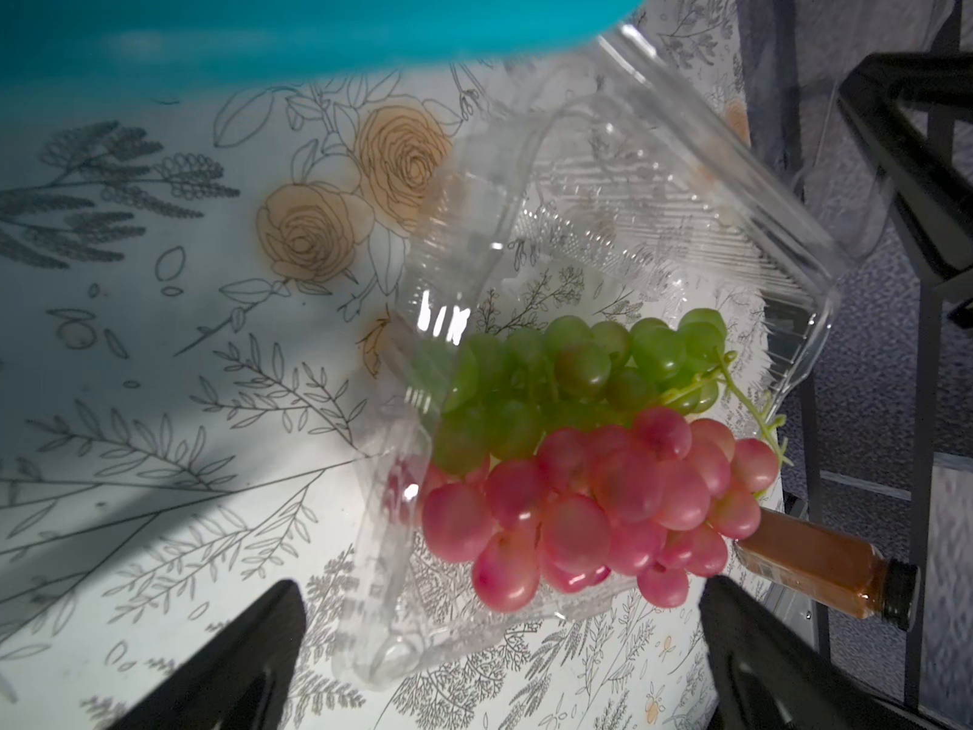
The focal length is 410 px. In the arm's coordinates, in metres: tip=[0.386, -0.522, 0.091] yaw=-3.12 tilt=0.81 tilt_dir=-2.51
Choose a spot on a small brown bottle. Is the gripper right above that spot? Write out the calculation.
Small brown bottle: at (824, 569)
Going straight down, the gripper lands at: (386, 516)
Offset right in the image ≈ 0.312 m
Offset up in the image ≈ -0.101 m
Image right, in the arm's axes = (cos(yaw), sin(yaw)) = (cos(-3.12), sin(-3.12)) = (-1.000, -0.022)
Image up, in the arm's axes = (-sin(yaw), cos(yaw)) = (0.022, -1.000)
Move = offset right · image right + offset up · image up = 0.312 · (-1.000, -0.022) + (-0.101) · (0.022, -1.000) = (-0.314, 0.094) m
Target = tip + move = (0.386, -0.522) + (-0.314, 0.094) = (0.072, -0.428) m
Length of the move = √((-0.314)² + 0.094²) = 0.328 m
Lined up (within 0.02 m)? 0.328 ≥ 0.02, so no
